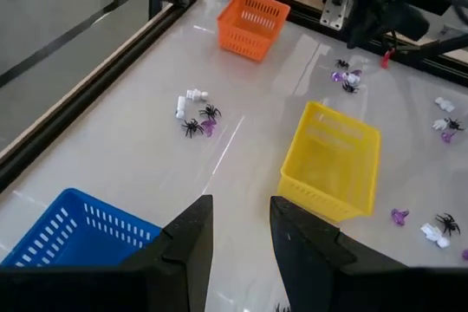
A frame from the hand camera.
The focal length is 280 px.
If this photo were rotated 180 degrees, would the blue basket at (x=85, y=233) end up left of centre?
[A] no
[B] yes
A
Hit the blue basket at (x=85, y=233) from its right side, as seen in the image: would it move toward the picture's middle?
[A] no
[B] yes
A
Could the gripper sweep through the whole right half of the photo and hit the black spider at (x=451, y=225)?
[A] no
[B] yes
B
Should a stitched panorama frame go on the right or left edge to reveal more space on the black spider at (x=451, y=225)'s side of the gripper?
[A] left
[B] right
B
